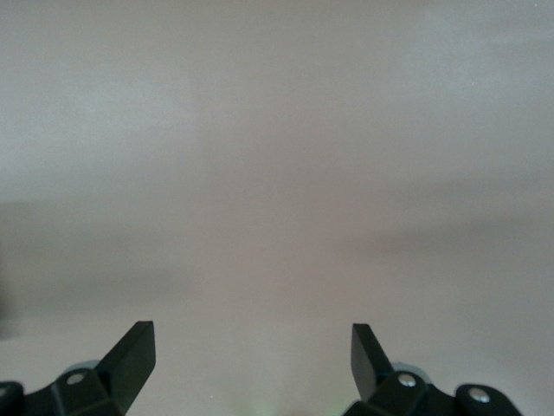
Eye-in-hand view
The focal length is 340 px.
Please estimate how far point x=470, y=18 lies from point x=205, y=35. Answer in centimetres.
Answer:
38.2 centimetres
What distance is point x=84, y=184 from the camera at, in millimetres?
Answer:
545 millimetres
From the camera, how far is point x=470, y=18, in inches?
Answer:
18.7 inches
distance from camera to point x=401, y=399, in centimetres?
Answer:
9.6 centimetres
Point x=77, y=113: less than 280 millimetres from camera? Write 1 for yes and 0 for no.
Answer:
0
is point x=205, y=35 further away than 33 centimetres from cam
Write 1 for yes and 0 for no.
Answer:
1
